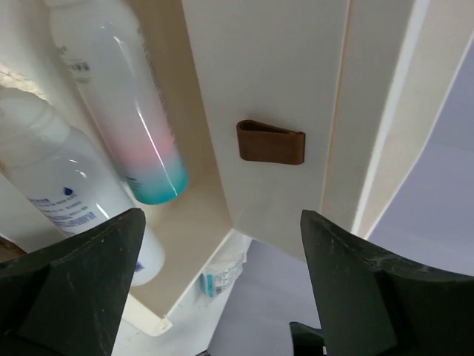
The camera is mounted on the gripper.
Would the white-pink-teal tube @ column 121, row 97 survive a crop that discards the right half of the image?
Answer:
yes
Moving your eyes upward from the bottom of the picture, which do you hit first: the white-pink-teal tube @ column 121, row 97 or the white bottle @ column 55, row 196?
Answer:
the white bottle
